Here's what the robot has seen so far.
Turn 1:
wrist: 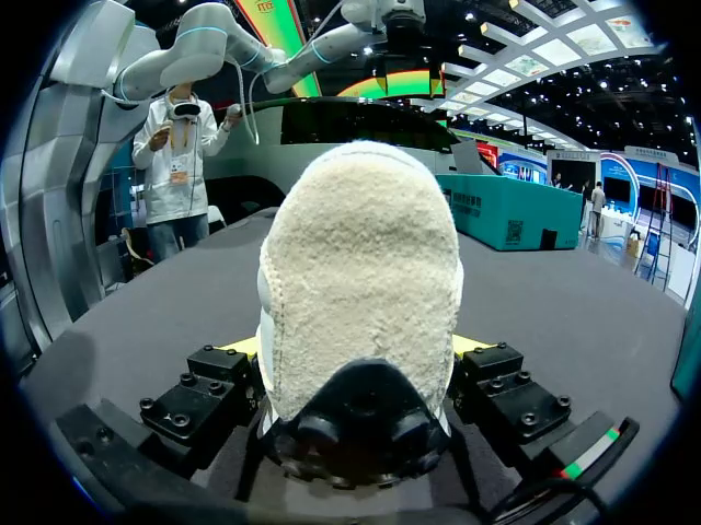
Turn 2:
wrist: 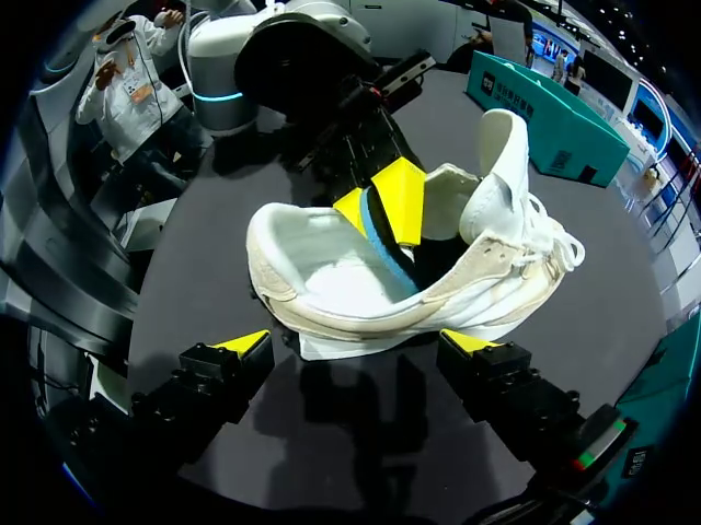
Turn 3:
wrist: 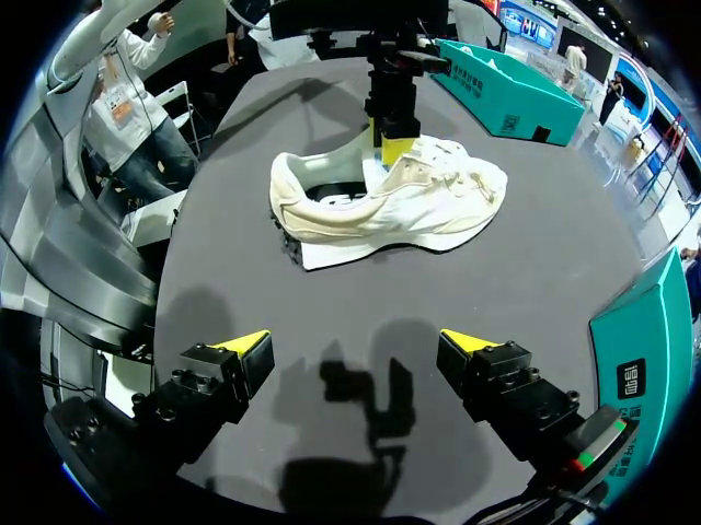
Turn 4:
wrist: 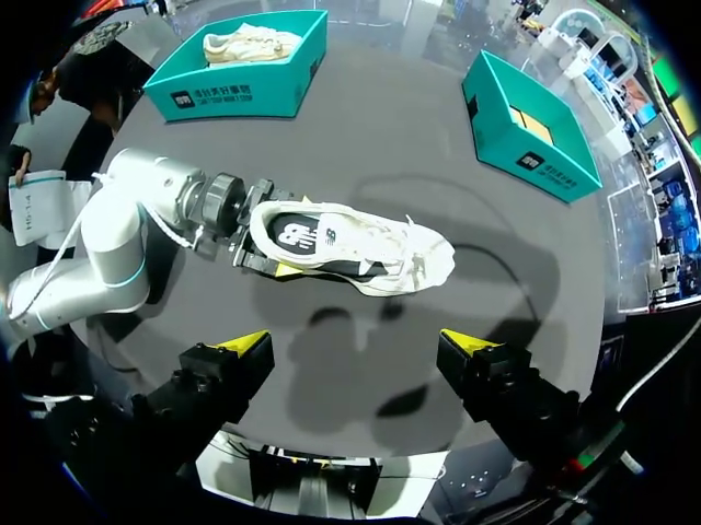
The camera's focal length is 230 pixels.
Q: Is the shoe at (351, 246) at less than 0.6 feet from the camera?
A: Nope
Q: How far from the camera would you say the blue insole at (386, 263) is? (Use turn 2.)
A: Around 0.4 feet
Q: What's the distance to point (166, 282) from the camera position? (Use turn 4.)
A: Around 1.0 feet
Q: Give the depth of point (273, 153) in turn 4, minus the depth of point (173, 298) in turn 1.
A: 0.6 feet
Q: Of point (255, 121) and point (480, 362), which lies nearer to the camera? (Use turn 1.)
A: Point (480, 362)
